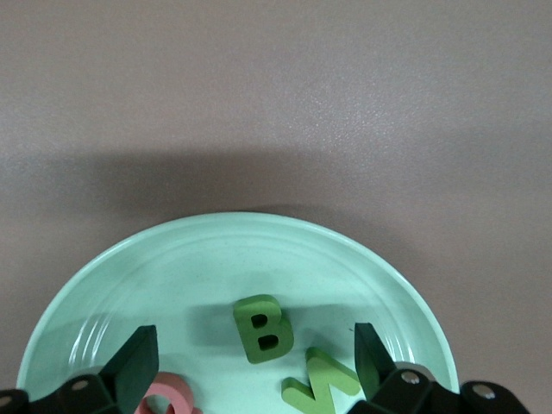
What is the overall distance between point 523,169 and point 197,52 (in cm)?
16.3

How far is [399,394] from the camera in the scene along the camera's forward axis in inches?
3.78

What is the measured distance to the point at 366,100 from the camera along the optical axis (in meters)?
0.152

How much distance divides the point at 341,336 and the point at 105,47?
17.5 cm

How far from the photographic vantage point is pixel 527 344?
17.5cm

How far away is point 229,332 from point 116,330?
0.055 m

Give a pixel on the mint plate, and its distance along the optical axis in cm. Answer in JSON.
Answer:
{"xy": [199, 268], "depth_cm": 15.9}

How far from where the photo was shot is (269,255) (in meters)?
0.158

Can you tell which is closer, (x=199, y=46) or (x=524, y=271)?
(x=199, y=46)

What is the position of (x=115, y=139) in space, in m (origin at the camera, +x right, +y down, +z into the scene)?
(-0.075, -0.032, 0.153)

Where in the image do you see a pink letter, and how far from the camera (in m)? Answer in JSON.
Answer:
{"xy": [170, 398], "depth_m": 0.163}

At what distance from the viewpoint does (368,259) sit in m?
0.140

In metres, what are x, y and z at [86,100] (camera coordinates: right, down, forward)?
(-0.086, -0.049, 0.150)

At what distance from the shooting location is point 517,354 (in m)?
0.175

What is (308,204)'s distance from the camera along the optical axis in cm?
16.0

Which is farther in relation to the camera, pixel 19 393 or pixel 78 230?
pixel 78 230

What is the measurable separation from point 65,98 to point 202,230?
8.6cm

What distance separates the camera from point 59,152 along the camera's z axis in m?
0.153

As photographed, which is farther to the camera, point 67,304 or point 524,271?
point 524,271
